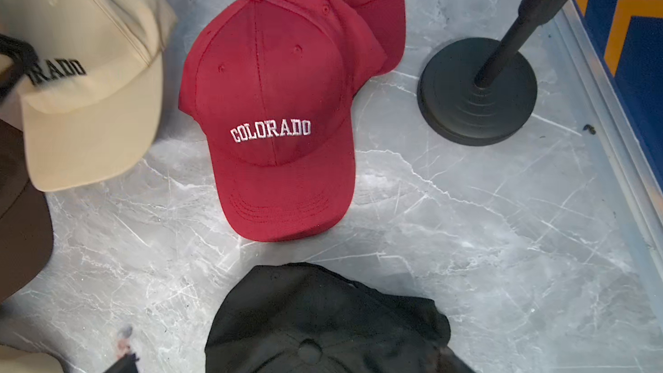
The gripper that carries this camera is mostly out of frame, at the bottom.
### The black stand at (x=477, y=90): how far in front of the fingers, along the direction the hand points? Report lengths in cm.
About 26.7 centimetres

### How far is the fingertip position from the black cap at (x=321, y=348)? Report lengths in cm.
About 12.0 centimetres

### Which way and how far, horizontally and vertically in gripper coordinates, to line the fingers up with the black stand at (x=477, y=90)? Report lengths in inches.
7.7 inches to the right; 1.7 inches up

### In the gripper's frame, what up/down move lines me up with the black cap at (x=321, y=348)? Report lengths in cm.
8.7 centimetres down

